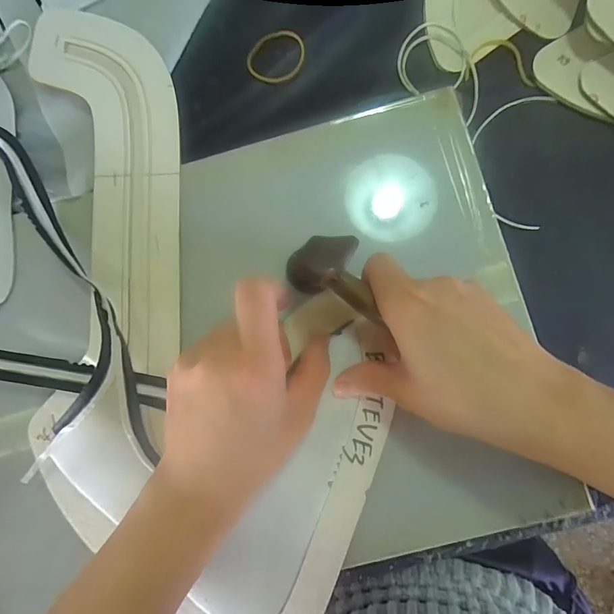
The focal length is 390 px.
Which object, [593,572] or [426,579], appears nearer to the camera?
[426,579]

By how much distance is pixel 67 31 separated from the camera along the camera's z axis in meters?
0.302

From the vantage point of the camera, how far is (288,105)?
0.294 m

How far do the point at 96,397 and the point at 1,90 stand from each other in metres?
0.267

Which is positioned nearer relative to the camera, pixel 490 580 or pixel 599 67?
pixel 599 67

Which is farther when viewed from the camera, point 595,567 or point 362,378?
point 595,567

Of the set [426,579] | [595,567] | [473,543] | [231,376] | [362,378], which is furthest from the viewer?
[595,567]

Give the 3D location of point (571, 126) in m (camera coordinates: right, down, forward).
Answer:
(0.185, -0.126, 0.270)

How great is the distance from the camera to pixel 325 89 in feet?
0.954

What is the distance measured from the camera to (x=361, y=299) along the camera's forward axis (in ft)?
0.707

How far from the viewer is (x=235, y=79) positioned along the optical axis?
298 millimetres

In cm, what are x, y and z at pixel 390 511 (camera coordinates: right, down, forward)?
(5.3, 12.9, 24.5)

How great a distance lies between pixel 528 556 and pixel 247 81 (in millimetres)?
455

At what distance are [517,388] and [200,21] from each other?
0.343 meters

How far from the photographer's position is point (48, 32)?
0.998ft

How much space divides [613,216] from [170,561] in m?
0.346

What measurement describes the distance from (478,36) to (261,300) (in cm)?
25.9

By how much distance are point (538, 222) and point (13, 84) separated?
1.371 ft

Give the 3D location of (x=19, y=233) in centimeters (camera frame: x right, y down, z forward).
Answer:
(-20.9, -5.3, 28.2)

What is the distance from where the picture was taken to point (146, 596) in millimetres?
191

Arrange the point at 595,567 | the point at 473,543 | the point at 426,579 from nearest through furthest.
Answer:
the point at 473,543, the point at 426,579, the point at 595,567

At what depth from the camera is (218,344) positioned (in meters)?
0.191

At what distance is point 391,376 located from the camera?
216mm
